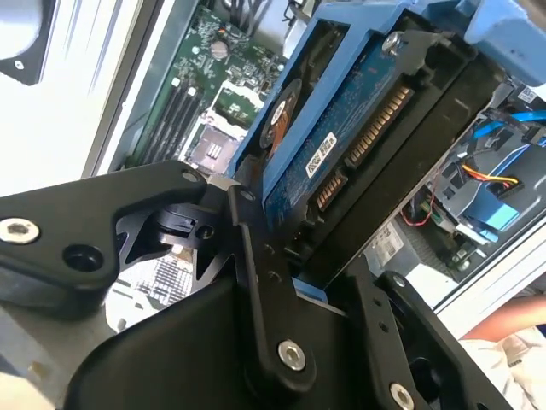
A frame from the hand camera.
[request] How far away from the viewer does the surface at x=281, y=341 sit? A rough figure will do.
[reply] 7 cm.
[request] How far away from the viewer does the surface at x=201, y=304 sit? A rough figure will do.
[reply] 7 cm.
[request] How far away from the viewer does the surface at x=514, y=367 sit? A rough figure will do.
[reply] 84 cm.
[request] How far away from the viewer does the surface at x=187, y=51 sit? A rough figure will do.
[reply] 39 cm.
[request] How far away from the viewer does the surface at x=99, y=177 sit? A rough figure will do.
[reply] 8 cm.
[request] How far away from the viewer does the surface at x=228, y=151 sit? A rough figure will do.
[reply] 45 cm.
